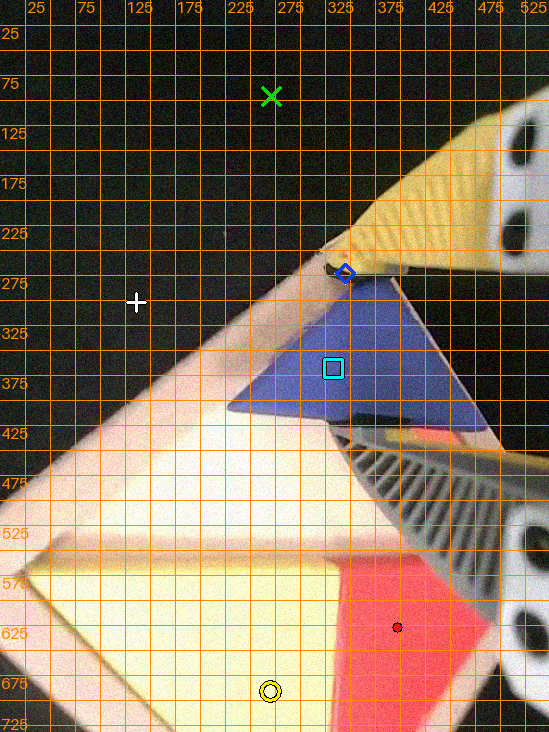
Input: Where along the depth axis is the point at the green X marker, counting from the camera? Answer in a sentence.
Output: The camera is 5.6 inches from the point at the green X marker.
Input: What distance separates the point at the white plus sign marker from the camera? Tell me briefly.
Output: 4.8 inches.
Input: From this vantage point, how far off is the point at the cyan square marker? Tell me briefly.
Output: Roughly 4.8 inches.
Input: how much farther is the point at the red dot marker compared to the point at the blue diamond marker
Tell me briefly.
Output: Approximately 1.0 inches.
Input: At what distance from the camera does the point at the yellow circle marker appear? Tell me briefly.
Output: Around 5.2 inches.
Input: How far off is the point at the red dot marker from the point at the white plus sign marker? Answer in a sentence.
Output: My estimate is 4.5 inches.
